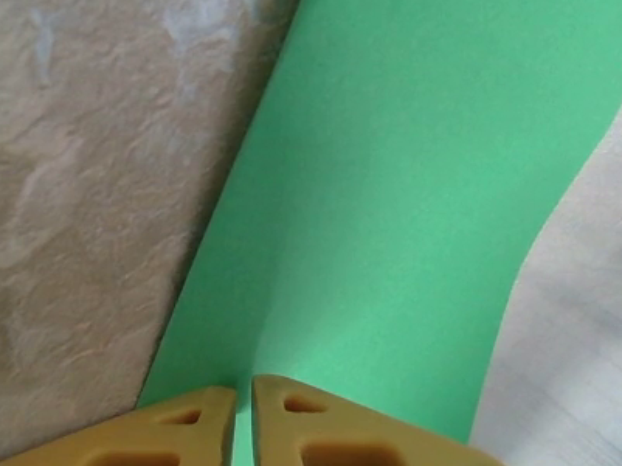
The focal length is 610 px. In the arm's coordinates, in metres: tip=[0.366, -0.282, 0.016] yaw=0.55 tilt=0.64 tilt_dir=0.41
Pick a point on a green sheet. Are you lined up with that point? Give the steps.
Green sheet: pixel (489, 3)
Where the gripper would land if lowered vertically: (234, 403)
Offset right in the picture: about 0.040 m
Offset up in the picture: about 0.056 m
Picture right, in the arm's axes = (cos(yaw), sin(yaw)) = (cos(0.55), sin(0.55)) = (0.853, 0.523)
Picture up, in the arm's axes = (-sin(yaw), cos(yaw)) = (-0.523, 0.853)
Move = offset right * picture right + offset up * picture up = 0.040 * (0.853, 0.523) + 0.056 * (-0.523, 0.853) = (0.005, 0.069) m
Target = tip + move = (0.366, -0.282) + (0.005, 0.069) = (0.371, -0.213) m
Length of the move = sqrt(0.005^2 + 0.069^2) = 0.069 m
Lined up (within 0.02 m)? 0.069 >= 0.02, so no
